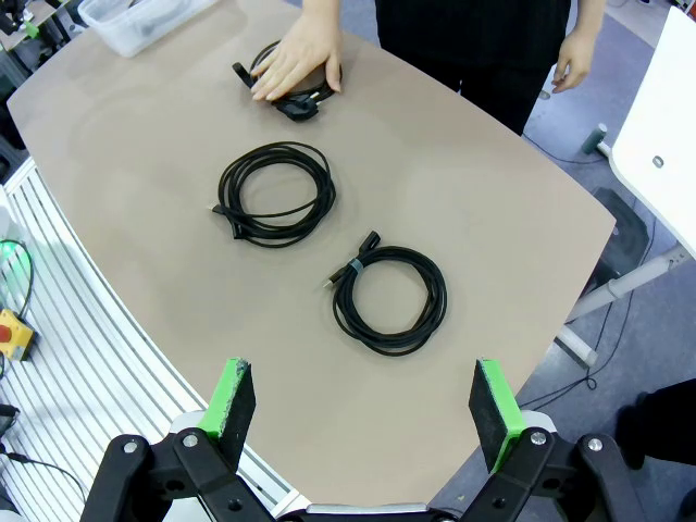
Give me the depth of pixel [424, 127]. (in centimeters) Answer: 57.3 cm
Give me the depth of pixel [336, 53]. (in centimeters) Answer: 55.4 cm
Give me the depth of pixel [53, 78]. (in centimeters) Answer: 64.8 cm
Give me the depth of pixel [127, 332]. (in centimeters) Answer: 61.7 cm
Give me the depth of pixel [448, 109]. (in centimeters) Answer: 58.6 cm
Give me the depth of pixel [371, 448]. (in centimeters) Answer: 43.1 cm
